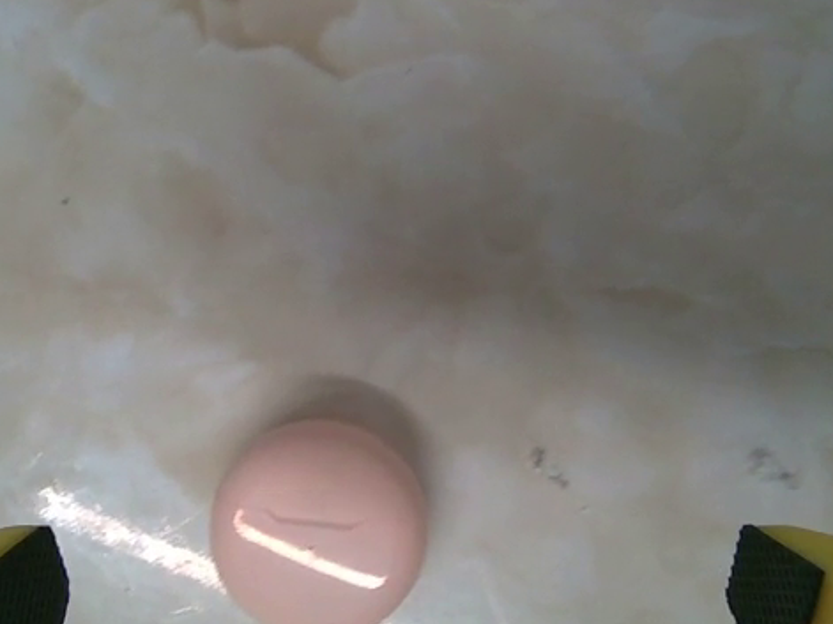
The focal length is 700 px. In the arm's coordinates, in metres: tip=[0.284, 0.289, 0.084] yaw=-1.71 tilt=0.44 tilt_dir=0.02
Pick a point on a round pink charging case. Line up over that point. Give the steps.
Round pink charging case: at (319, 513)
Spot straight below the gripper: (421, 441)
Offset right in the image ≈ -0.022 m
Offset up in the image ≈ -0.013 m
Image right, in the arm's axes = (cos(yaw), sin(yaw)) = (cos(-1.71), sin(-1.71)) = (-0.139, -0.990)
Image up, in the arm's axes = (-sin(yaw), cos(yaw)) = (0.990, -0.139)
Move = offset right × image right + offset up × image up = -0.022 × (-0.139, -0.990) + (-0.013) × (0.990, -0.139) = (-0.010, 0.024) m
New position = tip + move = (0.284, 0.289) + (-0.010, 0.024) = (0.274, 0.313) m
Length of the move = √((-0.010)² + 0.024²) = 0.026 m
Already lined up (within 0.02 m)? 0.026 ≥ 0.02, so no
